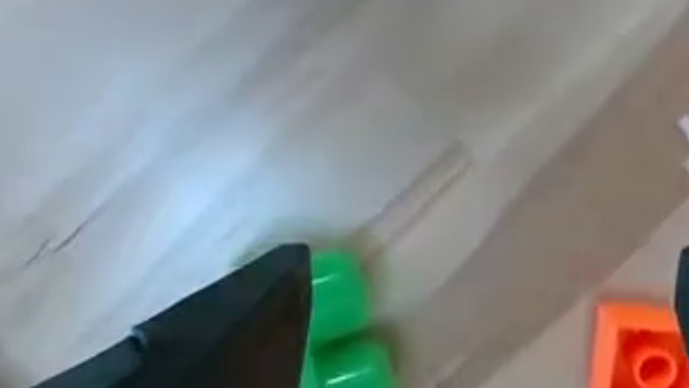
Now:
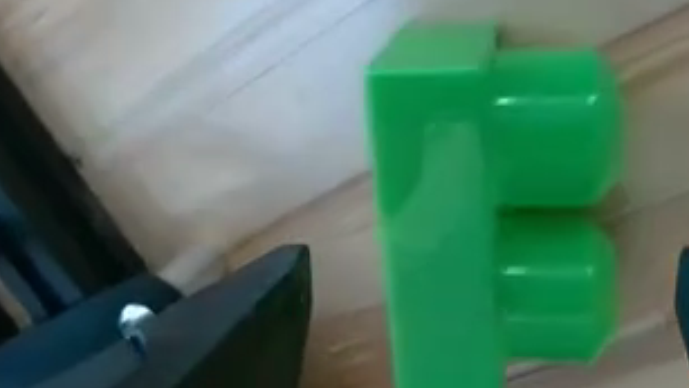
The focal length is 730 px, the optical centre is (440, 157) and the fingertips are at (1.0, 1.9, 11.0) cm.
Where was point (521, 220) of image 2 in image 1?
[330, 350]
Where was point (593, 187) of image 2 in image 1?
[359, 319]
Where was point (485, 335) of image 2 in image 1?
out of view
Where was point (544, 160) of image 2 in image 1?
[331, 310]
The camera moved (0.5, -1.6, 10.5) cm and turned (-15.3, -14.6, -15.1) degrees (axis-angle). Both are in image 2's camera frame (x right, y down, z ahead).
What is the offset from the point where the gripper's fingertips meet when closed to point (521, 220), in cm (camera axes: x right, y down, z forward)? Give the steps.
Match in image 1: (330, 350)
Lens distortion: small
With the camera's turn undone = (330, 350) rotated by (15.3, 14.6, 15.1) degrees = (497, 141)
Shift in y = 141 - 220 = -79 px
Pixels from centre = 141 - 157 = -16 px
Depth = (focal length * move down - pixels from centre * move ahead) / shift = (730 * (-1.6) - (-16) * 10.5) / (-79) = (-1168 - (-168)) / (-79) = -1000 / (-79) = 12.7 cm
Right of the camera = (x - centre x) * depth / focal length = (521 - 440) * 12.7 / 730 = 1.4 cm
Down from the camera = (y - centre y) * depth / focal length = (220 - 157) * 12.7 / 730 = 1.1 cm
Offset = (right, down, depth) - fingertips = (1.4, 1.1, 12.7) - (1.0, 1.9, 11.0) = (0.4, -0.8, 1.7) cm
Between the fingers? no
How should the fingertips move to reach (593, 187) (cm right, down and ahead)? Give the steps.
Match in image 1: (359, 319)
Lens distortion: small
With the camera's turn undone = (359, 319) rotated by (15.3, 14.6, 15.1) degrees = (532, 121)
Shift in y = 121 - 187 = -66 px
Pixels from centre = 121 - 157 = -36 px
Depth = (focal length * move down - pixels from centre * move ahead) / shift = (730 * (-1.6) - (-36) * 10.5) / (-66) = (-1168 - (-378)) / (-66) = -790 / (-66) = 12.0 cm
Right of the camera = (x - centre x) * depth / focal length = (593 - 440) * 12.0 / 730 = 2.5 cm
Down from the camera = (y - centre y) * depth / focal length = (187 - 157) * 12.0 / 730 = 0.5 cm
Offset = (right, down, depth) - fingertips = (2.5, 0.5, 12.0) - (1.0, 1.9, 11.0) = (1.5, -1.4, 1.0) cm
Between the fingers? maybe
